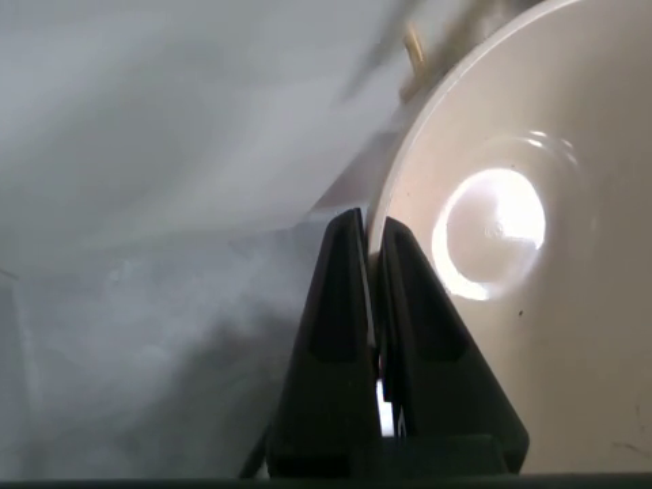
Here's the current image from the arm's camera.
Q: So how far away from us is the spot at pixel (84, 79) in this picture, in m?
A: Somewhere near 0.249 metres.
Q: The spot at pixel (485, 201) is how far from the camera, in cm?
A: Maybe 17.7 centimetres.
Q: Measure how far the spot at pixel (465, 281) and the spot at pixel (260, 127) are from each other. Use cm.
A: I get 24.2 centimetres.
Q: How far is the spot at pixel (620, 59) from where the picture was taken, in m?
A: About 0.140 metres from the camera.
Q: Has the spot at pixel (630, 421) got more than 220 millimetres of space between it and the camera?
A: No.
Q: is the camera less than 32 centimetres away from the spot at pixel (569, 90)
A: Yes.
